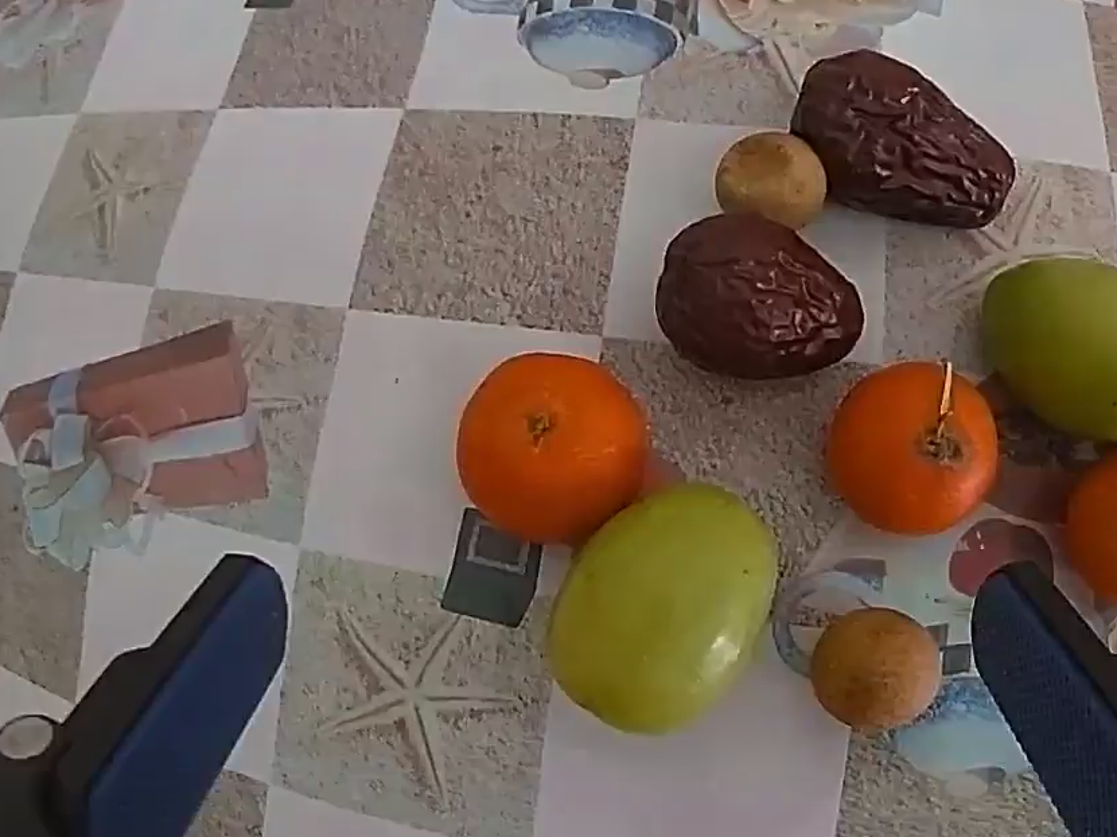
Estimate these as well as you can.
Q1. Starting at the small brown fruit at (874,662) in the picture, which horizontal direction leads away from the smooth oval green fruit at (664,602), right or left?
A1. Right

Q2. If the image were flipped left-to-right, on which side of the small brown fruit at (874,662) would the smooth oval green fruit at (664,602) be, right or left?
A2. Right

